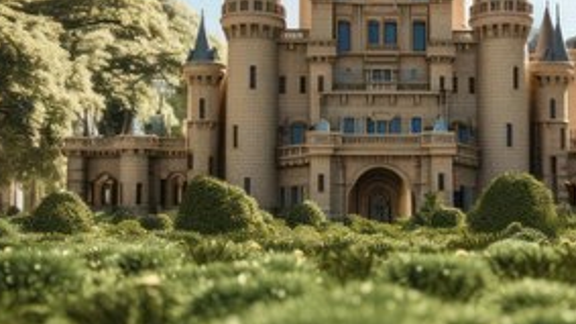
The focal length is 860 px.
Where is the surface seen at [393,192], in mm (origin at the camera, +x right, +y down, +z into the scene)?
(6040, 1735, 48550)

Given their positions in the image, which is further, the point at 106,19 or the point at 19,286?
the point at 106,19

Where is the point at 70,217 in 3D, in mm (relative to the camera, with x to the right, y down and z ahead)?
(-5862, 1485, 24148)

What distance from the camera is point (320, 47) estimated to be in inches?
1932

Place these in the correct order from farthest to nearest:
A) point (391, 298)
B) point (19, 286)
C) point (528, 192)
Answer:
1. point (528, 192)
2. point (19, 286)
3. point (391, 298)

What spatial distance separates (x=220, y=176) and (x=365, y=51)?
11.2 meters

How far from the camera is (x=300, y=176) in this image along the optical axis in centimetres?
4753

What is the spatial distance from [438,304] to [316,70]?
43.7 m

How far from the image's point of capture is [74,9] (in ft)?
184

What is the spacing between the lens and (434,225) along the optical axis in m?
29.2

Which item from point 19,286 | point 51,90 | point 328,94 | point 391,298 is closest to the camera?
point 391,298

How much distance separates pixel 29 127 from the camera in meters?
40.9

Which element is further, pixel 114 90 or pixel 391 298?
pixel 114 90

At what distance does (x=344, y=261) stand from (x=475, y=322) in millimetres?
4276

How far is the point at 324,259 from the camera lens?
396 inches

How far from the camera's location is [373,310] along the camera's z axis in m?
4.47

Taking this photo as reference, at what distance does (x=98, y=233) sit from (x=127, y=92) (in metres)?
32.8

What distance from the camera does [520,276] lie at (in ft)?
28.1

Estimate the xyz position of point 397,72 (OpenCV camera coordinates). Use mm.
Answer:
(6439, -5238, 49757)

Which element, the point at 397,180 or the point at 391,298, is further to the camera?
the point at 397,180

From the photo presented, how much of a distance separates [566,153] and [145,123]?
91.6 feet

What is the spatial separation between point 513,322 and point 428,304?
0.59 metres

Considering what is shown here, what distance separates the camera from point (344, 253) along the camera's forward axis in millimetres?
10617
